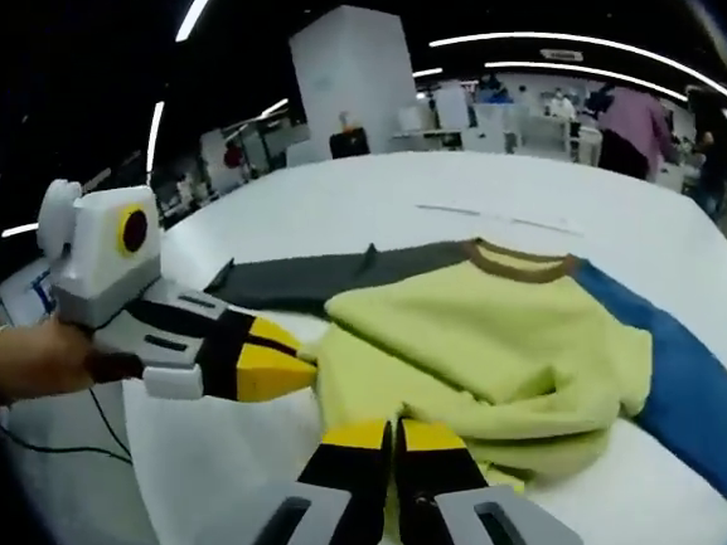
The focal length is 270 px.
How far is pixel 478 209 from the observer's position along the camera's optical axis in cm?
41.0

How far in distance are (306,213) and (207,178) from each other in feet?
16.903

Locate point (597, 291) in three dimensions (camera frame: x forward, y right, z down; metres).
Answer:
(0.186, 0.226, 0.013)

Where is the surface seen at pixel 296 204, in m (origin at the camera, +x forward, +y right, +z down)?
(0.706, -0.185, -0.189)

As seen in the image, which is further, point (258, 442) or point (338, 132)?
point (338, 132)

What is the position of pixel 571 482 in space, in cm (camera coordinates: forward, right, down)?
(7.8, 11.3, 11.5)

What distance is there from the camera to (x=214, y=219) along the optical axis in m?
0.940

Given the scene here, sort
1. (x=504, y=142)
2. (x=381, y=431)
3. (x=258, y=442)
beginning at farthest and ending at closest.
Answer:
1. (x=504, y=142)
2. (x=258, y=442)
3. (x=381, y=431)

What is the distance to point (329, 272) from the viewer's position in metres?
0.334

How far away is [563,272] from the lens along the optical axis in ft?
0.730

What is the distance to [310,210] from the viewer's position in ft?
2.000

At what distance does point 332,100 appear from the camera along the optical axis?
258.3 centimetres

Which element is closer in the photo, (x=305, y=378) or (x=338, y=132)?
(x=305, y=378)

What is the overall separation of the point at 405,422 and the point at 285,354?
2.83 inches

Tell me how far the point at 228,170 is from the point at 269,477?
572.1 centimetres

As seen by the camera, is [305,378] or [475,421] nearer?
[475,421]

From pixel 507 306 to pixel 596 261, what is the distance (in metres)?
0.190

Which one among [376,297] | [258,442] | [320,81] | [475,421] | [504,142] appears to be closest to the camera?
[475,421]

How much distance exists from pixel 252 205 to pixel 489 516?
1019mm

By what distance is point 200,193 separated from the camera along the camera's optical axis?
4.369 m

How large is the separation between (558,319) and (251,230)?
64.0 centimetres

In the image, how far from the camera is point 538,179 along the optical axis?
513mm

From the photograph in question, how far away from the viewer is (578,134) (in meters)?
1.340
